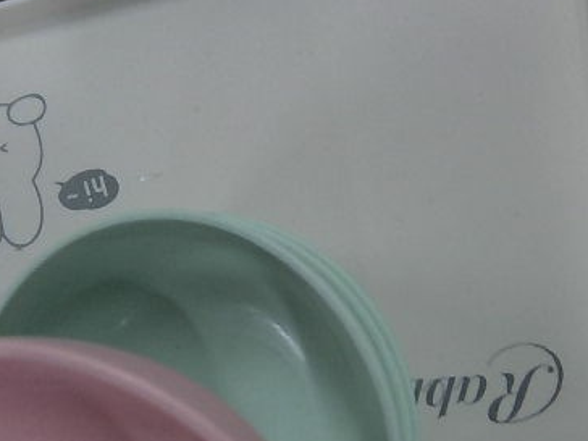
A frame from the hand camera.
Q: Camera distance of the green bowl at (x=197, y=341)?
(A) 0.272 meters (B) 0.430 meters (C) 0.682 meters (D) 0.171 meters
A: (A)
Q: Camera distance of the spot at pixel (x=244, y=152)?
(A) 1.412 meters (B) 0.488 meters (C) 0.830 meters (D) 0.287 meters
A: (D)
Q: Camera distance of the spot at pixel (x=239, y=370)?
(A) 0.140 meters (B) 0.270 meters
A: (B)
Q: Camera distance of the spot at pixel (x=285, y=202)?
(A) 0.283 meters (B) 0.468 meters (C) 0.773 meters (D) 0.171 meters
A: (A)
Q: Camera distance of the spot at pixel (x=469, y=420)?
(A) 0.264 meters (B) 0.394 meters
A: (A)
